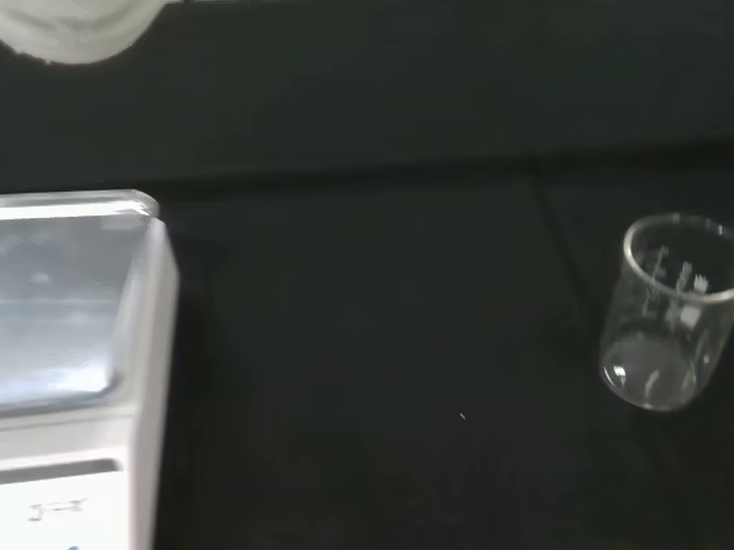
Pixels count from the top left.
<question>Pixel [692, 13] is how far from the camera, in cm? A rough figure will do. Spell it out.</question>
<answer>Eighty-three centimetres</answer>
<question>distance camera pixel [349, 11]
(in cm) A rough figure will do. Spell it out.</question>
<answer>Eighty-three centimetres</answer>
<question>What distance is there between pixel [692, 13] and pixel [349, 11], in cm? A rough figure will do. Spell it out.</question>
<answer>Thirty-five centimetres</answer>
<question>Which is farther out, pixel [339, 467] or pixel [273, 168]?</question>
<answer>Pixel [273, 168]</answer>
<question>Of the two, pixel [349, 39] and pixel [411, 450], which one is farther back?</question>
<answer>Pixel [349, 39]</answer>
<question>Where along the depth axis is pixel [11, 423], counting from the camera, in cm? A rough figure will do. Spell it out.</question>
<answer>Thirty-nine centimetres</answer>
